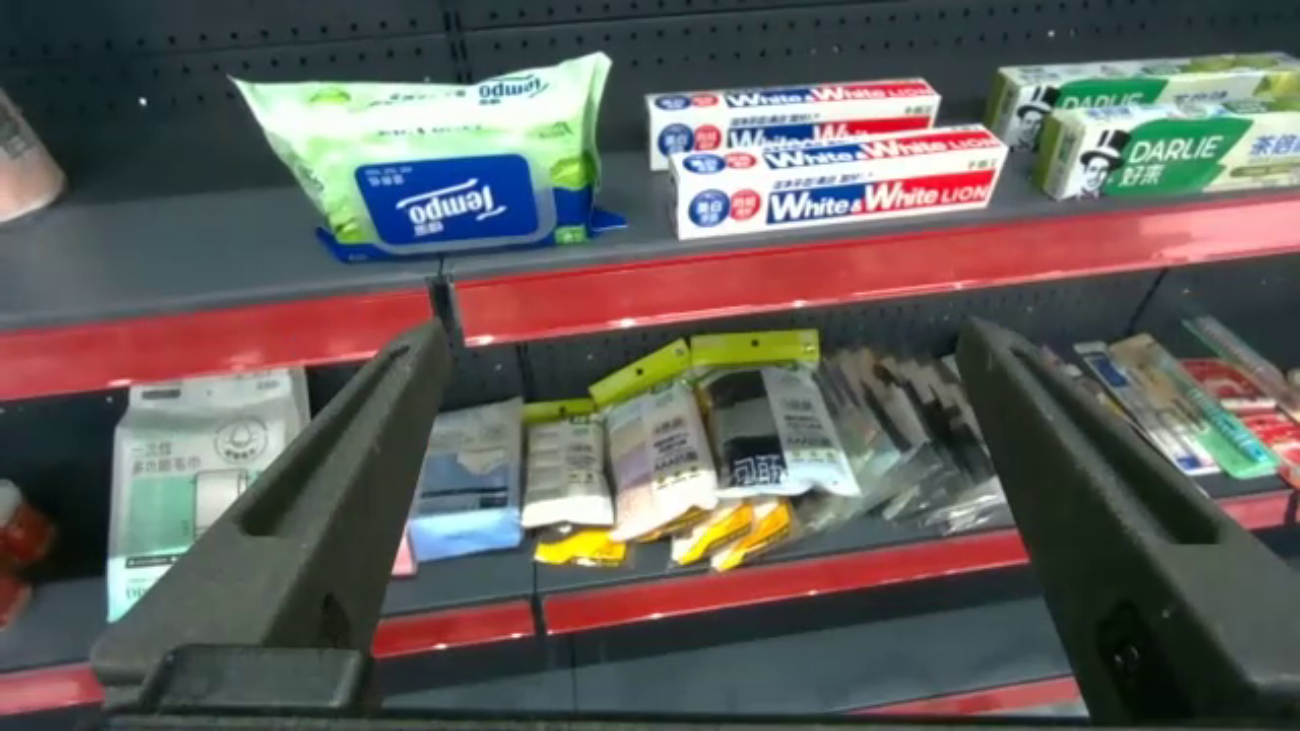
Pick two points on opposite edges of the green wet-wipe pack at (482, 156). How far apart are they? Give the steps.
Real size: about 16.4 cm
Endpoints: (294, 170), (596, 148)
Apparent size = sqrt((596 - 294)^2 + (170 - 148)^2) = 303 px
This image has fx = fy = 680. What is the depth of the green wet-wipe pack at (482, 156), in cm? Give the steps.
Distance = focal length * real size / apparent size = 680 * 16.4 / 303 = 36.8 cm
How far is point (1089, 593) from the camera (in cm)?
8.6
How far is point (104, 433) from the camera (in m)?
0.802
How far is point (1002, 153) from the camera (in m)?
0.414
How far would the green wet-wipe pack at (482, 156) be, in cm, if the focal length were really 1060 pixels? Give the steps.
Distance = focal length * real size / apparent size = 1060 * 16.4 / 303 = 57.4 cm
